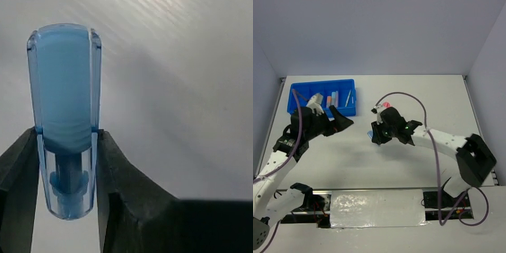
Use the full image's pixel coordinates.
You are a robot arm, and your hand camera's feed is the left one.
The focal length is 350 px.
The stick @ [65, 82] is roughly 24 millimetres across.
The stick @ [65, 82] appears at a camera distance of 123 millimetres.
